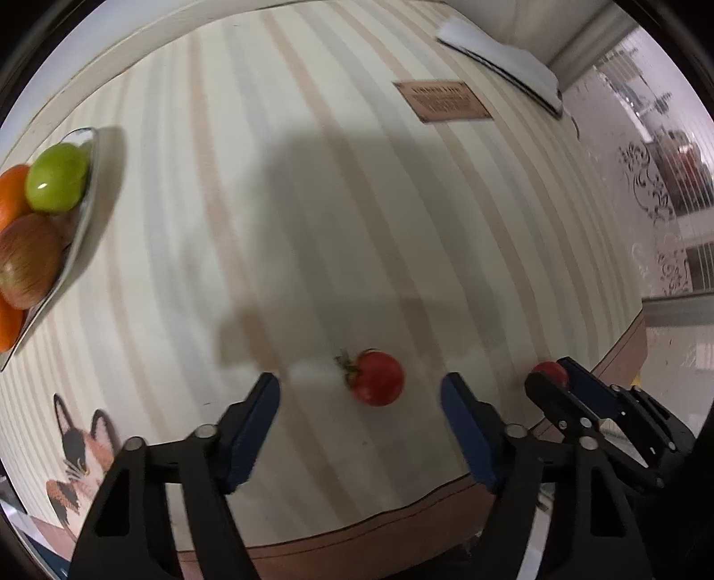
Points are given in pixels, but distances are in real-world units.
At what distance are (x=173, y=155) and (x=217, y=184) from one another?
1.98 inches

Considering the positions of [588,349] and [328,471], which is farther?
[588,349]

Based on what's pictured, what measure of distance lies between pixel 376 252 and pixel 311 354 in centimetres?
6.4

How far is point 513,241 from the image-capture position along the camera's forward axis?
0.16 meters

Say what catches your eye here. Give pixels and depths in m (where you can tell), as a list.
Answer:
- fruit plate [78, 232]
- stemmed tomato [376, 377]: 0.124 m

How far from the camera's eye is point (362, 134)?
152 millimetres

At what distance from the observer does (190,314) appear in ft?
0.43

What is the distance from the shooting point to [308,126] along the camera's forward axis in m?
0.15

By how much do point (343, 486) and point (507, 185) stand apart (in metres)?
0.23

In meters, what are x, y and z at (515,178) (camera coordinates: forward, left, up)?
(0.167, -0.119, 0.094)

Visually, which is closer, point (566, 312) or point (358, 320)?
point (358, 320)

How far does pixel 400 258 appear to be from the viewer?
148 millimetres

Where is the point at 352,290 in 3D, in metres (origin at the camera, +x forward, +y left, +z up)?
(0.143, 0.003, 0.006)

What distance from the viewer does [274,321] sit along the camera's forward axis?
0.447 ft

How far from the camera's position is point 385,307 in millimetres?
145

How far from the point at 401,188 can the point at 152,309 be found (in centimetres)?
16.5

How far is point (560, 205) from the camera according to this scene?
17.3 cm
